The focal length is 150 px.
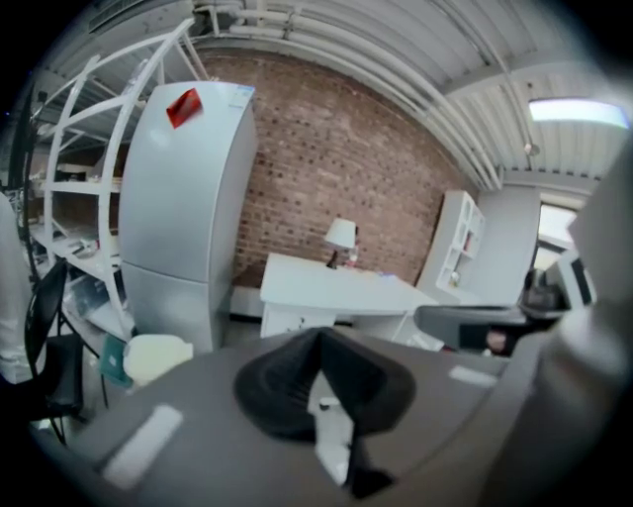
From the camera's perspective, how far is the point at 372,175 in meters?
1.193

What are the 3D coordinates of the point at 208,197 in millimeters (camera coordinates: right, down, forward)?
(-397, -209, 456)

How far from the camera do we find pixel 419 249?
1580 millimetres

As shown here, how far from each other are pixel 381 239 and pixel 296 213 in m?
0.861

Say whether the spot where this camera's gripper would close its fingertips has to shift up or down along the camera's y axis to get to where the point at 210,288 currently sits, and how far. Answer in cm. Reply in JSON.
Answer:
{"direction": "down", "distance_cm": 10.1}

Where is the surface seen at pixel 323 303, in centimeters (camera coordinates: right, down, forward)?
(3.0, 19.7, 57.2)

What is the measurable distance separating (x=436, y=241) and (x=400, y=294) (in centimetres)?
113.0

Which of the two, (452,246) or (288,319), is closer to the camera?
(288,319)

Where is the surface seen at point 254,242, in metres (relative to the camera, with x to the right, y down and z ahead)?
(-0.482, -0.095, 1.107)

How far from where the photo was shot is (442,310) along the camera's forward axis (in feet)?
0.327

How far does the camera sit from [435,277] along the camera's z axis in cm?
143.1

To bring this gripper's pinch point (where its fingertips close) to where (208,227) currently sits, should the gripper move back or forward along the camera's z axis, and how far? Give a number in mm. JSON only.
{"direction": "forward", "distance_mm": 374}

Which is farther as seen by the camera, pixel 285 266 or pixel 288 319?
pixel 285 266

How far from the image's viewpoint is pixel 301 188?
108.5 cm

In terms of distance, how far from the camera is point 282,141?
3.094 feet

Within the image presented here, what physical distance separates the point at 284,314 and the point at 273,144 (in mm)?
1144

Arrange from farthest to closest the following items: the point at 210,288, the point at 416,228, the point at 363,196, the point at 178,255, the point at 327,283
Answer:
the point at 416,228, the point at 363,196, the point at 327,283, the point at 210,288, the point at 178,255

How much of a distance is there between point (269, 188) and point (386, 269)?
138.2 centimetres

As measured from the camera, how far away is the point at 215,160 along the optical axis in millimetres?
425

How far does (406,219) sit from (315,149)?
3.762 feet

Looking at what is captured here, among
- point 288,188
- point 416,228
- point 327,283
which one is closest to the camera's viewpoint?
point 327,283

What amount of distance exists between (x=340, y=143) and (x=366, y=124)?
13.85 inches

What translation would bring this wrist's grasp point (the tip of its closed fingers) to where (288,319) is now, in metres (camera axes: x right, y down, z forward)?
(-0.127, 0.224, 0.485)

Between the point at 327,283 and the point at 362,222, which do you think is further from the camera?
the point at 362,222

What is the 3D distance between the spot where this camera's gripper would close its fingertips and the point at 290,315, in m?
0.537

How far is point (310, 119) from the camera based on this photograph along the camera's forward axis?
3.067 ft

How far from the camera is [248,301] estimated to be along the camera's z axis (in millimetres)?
1192
